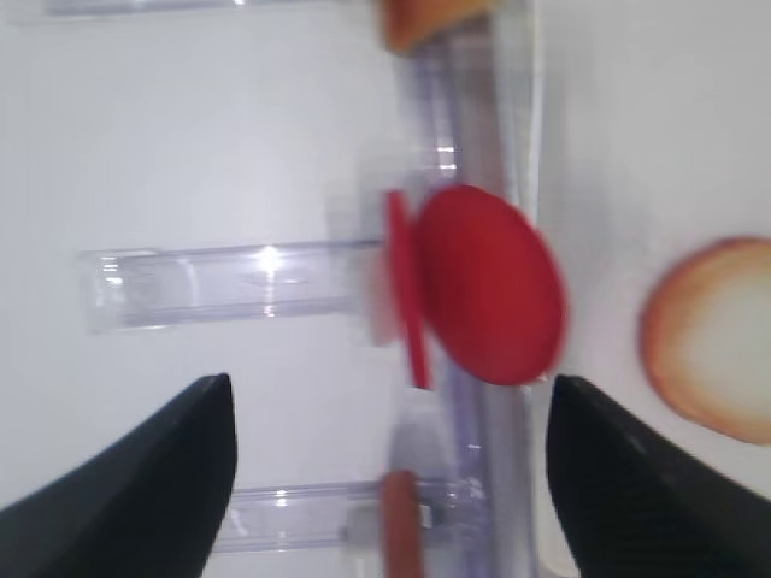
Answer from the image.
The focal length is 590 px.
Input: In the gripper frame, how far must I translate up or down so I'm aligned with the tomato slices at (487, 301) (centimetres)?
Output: down 2.0
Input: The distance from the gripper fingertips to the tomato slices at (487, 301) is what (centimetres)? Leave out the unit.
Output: 9.8
